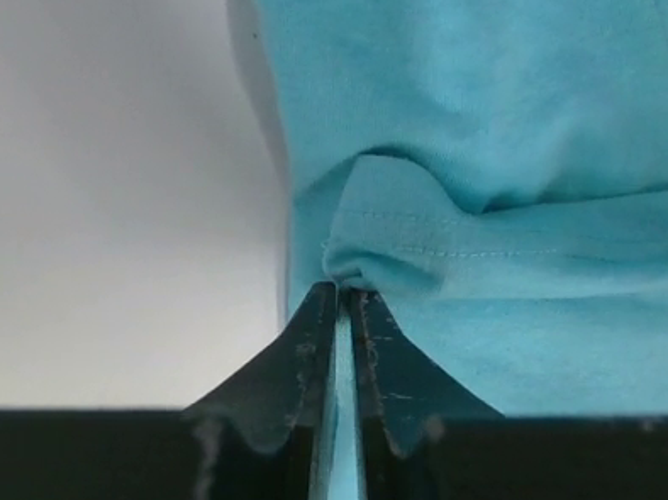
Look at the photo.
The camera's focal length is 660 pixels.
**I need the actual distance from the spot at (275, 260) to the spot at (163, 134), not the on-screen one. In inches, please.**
It's about 1.6 in.

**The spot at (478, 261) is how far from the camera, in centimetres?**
Roughly 15.8 cm from the viewpoint.

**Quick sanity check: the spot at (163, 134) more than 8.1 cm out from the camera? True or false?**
True.

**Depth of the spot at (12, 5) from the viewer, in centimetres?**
I'd say 11.9 cm.

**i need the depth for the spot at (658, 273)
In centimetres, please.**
Looks like 17.1 cm.

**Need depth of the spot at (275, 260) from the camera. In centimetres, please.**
The camera is 15.8 cm from the spot at (275, 260).

